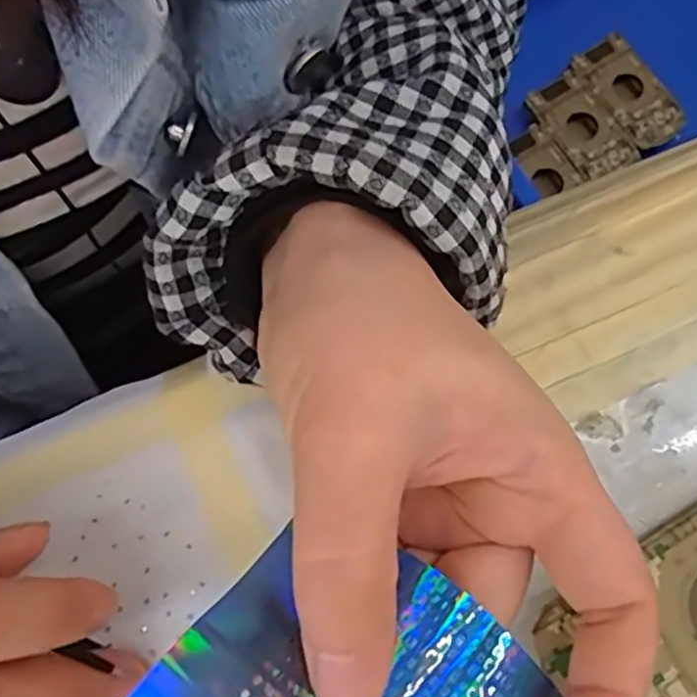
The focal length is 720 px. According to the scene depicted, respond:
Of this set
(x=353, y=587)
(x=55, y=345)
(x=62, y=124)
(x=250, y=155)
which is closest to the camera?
(x=353, y=587)

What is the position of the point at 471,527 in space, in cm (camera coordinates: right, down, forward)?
(2.9, 4.3, 17.0)

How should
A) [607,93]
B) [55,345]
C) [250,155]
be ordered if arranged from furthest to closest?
[607,93] > [55,345] > [250,155]

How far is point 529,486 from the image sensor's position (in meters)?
0.16

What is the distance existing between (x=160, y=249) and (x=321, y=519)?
10.2 cm

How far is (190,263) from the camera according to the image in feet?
0.72

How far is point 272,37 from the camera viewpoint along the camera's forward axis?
203 millimetres

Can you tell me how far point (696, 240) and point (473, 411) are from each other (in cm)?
11.9

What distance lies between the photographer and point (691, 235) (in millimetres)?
227

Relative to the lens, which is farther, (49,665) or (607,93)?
(607,93)

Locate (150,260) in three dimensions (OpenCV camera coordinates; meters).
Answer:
(-0.056, -0.025, 0.210)

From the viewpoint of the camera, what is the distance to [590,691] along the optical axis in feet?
0.49

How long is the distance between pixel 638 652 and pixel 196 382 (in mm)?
151

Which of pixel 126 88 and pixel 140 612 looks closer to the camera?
pixel 126 88

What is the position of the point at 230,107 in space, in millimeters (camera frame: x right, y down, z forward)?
(-35, -72, 220)

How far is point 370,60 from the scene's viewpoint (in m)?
0.22

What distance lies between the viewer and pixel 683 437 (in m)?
0.22

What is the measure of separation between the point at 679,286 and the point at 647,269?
1.1 centimetres

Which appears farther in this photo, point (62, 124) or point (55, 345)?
point (55, 345)

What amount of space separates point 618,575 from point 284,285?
10.4 cm

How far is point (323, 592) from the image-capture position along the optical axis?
0.460 feet

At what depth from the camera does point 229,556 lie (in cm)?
21.9

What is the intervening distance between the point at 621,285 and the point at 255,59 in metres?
0.13
